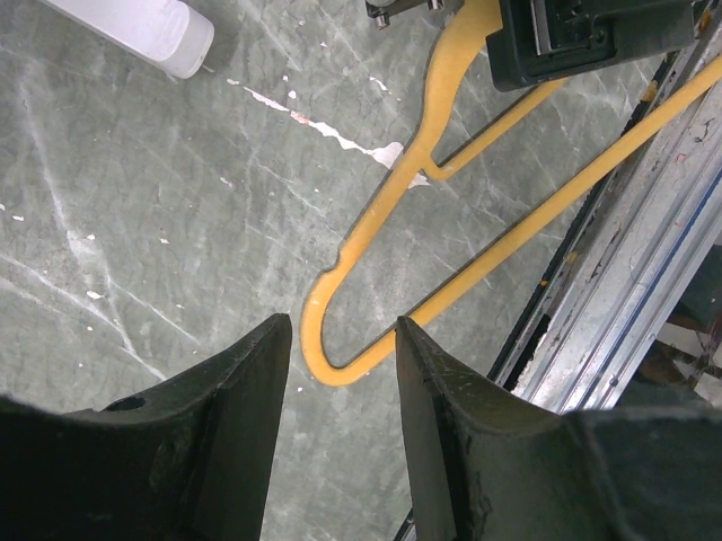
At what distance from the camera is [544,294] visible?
30.8 centimetres

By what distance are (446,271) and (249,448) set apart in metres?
0.199

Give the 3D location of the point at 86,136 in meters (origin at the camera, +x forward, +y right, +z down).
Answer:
(0.222, -0.139, -0.069)

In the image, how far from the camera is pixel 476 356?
0.992ft

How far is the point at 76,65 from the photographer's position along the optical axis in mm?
213

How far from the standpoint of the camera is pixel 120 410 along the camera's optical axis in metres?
0.072

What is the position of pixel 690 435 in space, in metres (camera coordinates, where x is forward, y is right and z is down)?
(0.034, 0.026, 0.013)

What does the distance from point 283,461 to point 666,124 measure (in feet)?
1.101

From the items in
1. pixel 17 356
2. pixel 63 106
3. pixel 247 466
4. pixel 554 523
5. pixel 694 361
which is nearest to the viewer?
pixel 554 523

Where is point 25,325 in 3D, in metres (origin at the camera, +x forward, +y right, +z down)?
(0.239, -0.183, 0.028)

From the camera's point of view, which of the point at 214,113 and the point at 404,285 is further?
the point at 404,285

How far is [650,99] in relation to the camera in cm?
28.1

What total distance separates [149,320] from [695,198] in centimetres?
36.6

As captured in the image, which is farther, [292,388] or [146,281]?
[292,388]

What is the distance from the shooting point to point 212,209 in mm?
243

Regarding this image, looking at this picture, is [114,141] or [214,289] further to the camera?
[214,289]

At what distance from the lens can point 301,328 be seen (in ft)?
0.882

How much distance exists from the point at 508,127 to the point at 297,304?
0.540 feet

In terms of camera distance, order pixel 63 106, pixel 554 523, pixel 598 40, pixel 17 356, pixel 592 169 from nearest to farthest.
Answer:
pixel 554 523, pixel 598 40, pixel 63 106, pixel 17 356, pixel 592 169

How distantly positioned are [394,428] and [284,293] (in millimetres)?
124

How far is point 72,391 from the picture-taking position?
0.830 feet

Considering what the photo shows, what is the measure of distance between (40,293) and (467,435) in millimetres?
254

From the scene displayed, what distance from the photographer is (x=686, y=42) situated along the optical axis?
0.187m
